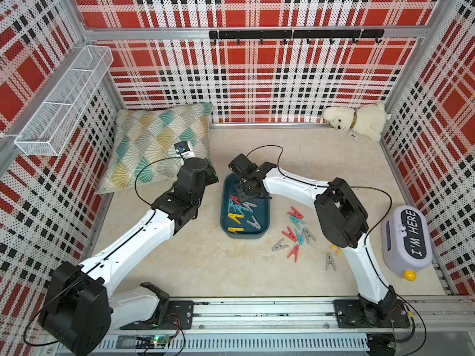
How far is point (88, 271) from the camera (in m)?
0.43
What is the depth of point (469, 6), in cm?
78.3
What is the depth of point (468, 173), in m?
0.79
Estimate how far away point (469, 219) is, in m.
0.79
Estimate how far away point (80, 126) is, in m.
0.92
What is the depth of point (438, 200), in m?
0.91
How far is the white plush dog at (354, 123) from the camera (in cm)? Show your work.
Edge pixels: (354, 107), (354, 139)
True span ≈ 14.3 cm
Span in pixels = 139 − 107 = 32 px
Focal length ≈ 260 px
Depth = focal length × true span ÷ span in pixels = 260 × 14.3 ÷ 32 = 116.2 cm
